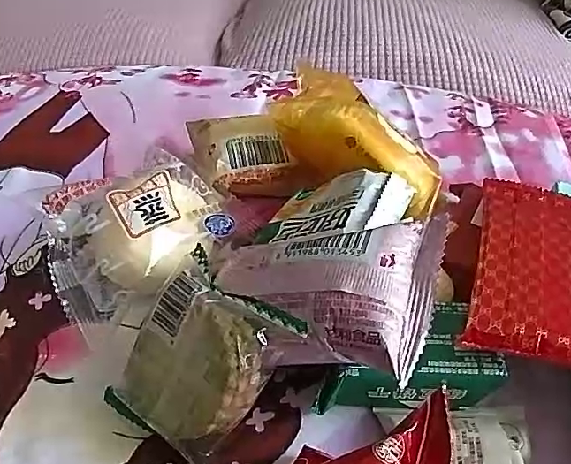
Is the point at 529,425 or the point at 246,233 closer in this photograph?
the point at 529,425

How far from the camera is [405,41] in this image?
506mm

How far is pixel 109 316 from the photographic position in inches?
9.54

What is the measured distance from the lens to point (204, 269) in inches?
7.99

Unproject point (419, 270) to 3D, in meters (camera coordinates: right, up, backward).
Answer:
(0.047, -0.012, -0.188)

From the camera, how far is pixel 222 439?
19.9 cm

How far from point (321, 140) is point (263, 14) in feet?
1.24

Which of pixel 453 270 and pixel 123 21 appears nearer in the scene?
pixel 453 270

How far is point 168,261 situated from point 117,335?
42 mm

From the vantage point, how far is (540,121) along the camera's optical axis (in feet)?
1.35

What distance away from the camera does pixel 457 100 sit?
42.6cm

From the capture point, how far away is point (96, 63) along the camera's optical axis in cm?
50.0

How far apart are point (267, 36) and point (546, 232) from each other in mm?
380

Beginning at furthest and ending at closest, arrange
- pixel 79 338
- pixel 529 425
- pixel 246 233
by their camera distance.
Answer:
pixel 246 233 > pixel 79 338 > pixel 529 425

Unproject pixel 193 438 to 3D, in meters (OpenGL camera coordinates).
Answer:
(-0.033, -0.072, -0.180)

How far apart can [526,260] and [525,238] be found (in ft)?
0.05

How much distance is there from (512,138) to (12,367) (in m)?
0.36

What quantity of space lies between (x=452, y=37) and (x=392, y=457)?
482 mm

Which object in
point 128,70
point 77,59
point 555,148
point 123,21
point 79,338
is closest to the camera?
point 79,338

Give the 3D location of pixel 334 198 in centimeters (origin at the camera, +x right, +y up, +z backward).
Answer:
(2.2, 1.6, -24.8)

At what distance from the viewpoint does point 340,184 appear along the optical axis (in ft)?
0.84

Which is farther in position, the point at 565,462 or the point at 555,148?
the point at 555,148

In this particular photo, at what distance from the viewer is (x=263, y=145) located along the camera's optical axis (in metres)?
0.29
